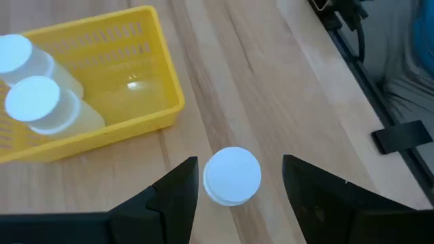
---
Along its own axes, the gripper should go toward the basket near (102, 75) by 0.13 m to the left and 0.03 m up.
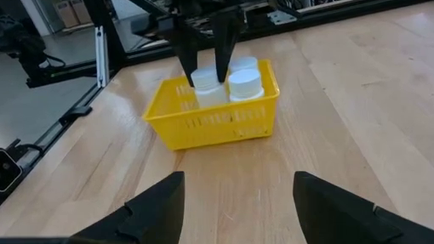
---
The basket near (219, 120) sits 0.20 m from the gripper's fingertips.
